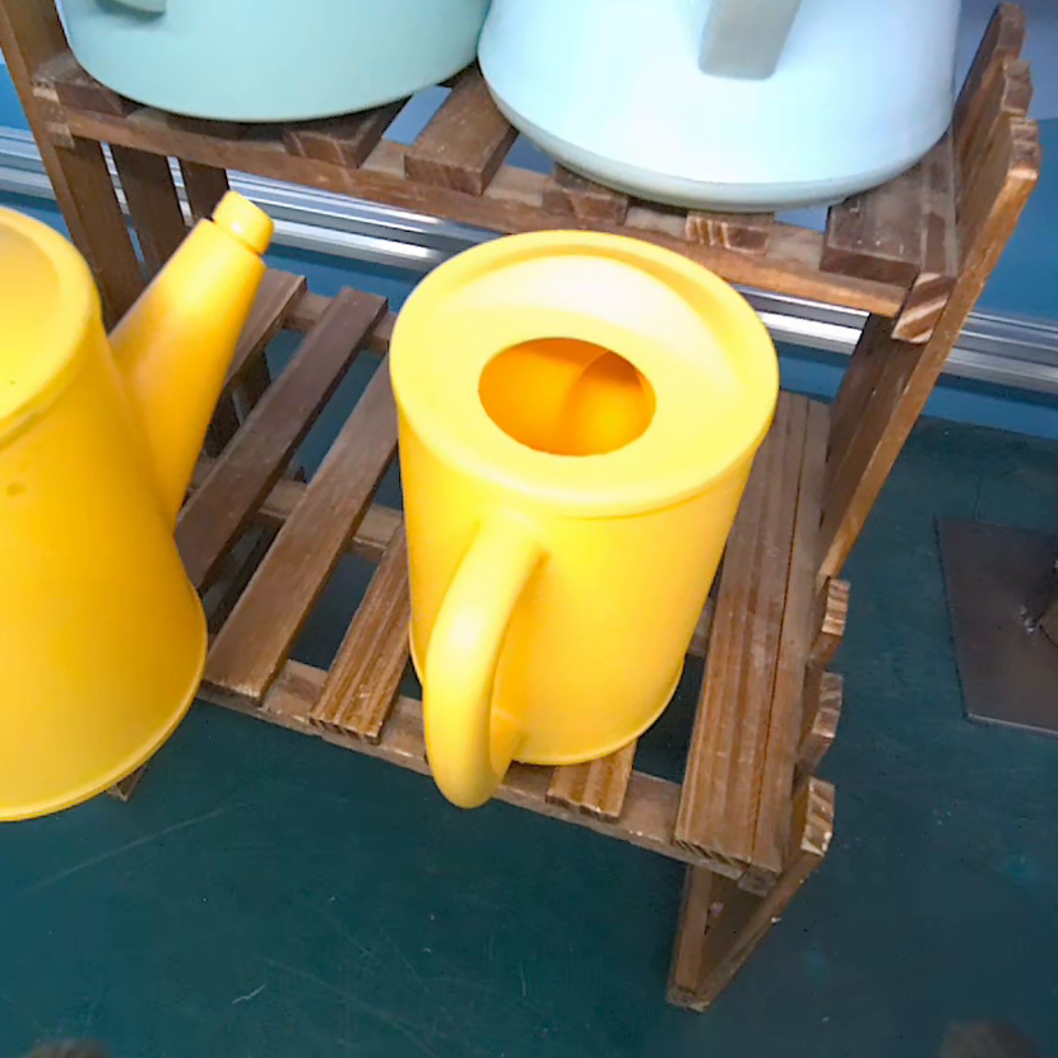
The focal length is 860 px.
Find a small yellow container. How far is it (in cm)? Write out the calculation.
Position in the image: (579, 363)
Edge pixels: (572, 233), (613, 748)
Size in the image = √((613 - 572)² + (748 - 233)²) = 517 px
Physical size ≈ 14.1 cm
Distance = focal length × physical size / size in the image = 860 × 14.1 / 517 = 23.5 cm
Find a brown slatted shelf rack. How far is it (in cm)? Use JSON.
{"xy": [903, 258], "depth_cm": 23.2}
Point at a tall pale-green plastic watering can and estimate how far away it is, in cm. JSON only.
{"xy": [247, 8], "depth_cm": 23.2}
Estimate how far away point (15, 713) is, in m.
0.209
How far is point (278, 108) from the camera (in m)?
0.249
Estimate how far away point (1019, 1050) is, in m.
0.087
